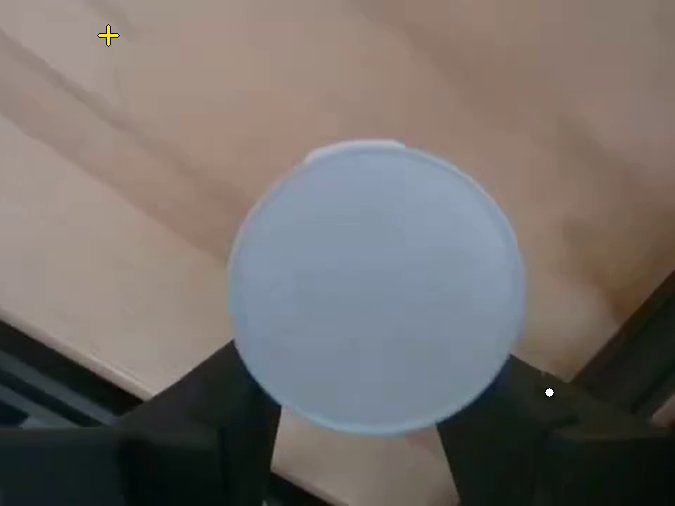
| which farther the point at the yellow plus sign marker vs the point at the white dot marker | point at the yellow plus sign marker |
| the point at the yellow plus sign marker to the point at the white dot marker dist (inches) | 6 |
